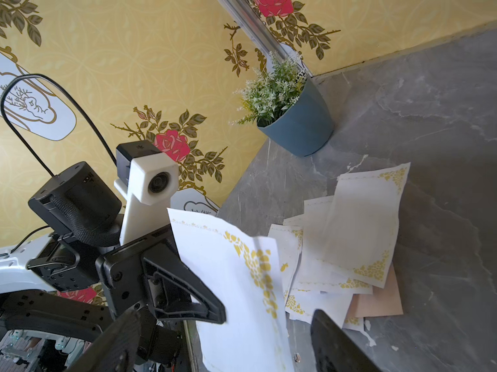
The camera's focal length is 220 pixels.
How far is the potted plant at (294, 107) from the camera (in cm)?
45.1
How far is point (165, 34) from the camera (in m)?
0.61
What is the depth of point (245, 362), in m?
0.16
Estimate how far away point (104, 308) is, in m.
0.45
